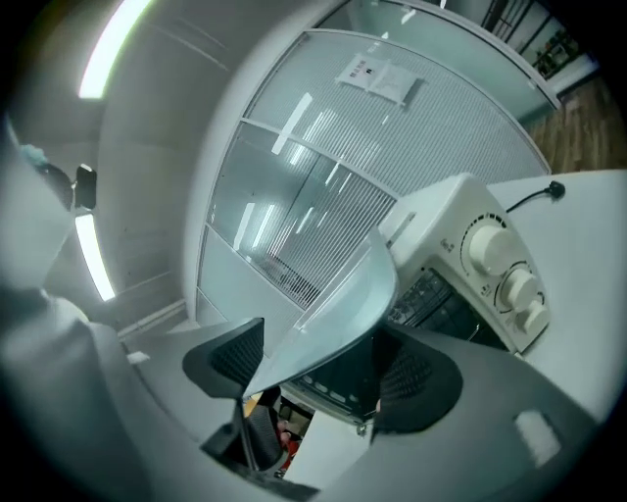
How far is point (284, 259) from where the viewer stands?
1111mm

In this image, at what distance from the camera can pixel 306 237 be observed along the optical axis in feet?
3.307

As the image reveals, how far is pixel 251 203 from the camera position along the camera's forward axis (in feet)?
3.590

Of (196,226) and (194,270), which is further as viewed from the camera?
(194,270)

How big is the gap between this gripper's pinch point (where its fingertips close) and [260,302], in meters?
1.395

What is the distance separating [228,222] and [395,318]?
1.404 metres

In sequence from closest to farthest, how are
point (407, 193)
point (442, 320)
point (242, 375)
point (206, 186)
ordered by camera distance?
point (242, 375), point (442, 320), point (407, 193), point (206, 186)

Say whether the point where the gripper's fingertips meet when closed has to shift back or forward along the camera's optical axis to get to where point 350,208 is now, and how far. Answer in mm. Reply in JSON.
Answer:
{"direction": "forward", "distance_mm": 755}

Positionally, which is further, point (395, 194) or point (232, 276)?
point (232, 276)

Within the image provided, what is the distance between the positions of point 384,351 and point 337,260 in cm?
90.7

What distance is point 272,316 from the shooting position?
1302 millimetres

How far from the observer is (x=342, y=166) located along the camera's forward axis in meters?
0.811

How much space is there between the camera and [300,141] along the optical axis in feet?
2.770

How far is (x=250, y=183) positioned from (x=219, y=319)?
1792 mm

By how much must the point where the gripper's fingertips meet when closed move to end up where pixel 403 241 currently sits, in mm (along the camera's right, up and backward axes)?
(87, 59, -18)

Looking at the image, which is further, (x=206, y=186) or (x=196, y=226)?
(x=196, y=226)

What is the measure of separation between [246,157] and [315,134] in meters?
0.595

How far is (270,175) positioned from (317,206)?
0.430m

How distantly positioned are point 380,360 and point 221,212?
1.535 metres

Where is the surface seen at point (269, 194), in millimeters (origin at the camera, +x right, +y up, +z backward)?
(-335, 393, -1021)

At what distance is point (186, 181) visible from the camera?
134.1 centimetres

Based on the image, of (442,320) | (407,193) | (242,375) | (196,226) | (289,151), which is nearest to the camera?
(242,375)

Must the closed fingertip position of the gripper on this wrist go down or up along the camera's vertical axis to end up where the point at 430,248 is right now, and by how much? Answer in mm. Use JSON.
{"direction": "up", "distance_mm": 53}

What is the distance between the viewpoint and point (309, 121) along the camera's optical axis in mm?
788

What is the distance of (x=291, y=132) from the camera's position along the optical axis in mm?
847

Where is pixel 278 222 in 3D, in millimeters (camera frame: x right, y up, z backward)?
(-270, 191, -1050)

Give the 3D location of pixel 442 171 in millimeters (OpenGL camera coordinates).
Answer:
(701, 428, -615)
